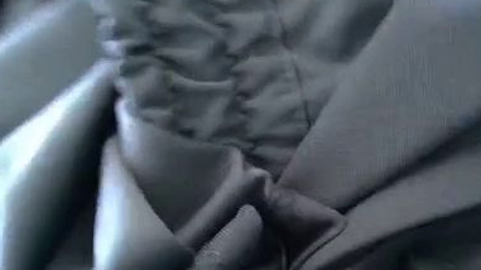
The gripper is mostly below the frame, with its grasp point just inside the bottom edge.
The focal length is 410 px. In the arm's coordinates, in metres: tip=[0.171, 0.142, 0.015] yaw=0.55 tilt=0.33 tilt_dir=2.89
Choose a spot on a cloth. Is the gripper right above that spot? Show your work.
Cloth: pixel (296, 222)
Where the gripper would land: (336, 266)
Offset right in the image ≈ -0.008 m
Offset up in the image ≈ 0.014 m
Image right, in the arm's axes = (cos(yaw), sin(yaw)) = (cos(0.55), sin(0.55)) = (0.853, 0.523)
Image up, in the arm's axes = (-sin(yaw), cos(yaw)) = (-0.523, 0.853)
Move = offset right · image right + offset up · image up = -0.008 · (0.853, 0.523) + 0.014 · (-0.523, 0.853) = (-0.014, 0.008) m
New position = tip + move = (0.171, 0.142) + (-0.014, 0.008) = (0.157, 0.150) m
Length of the move = √((-0.014)² + 0.008²) = 0.016 m
Lined up (within 0.02 m)? 0.016 < 0.02, so yes
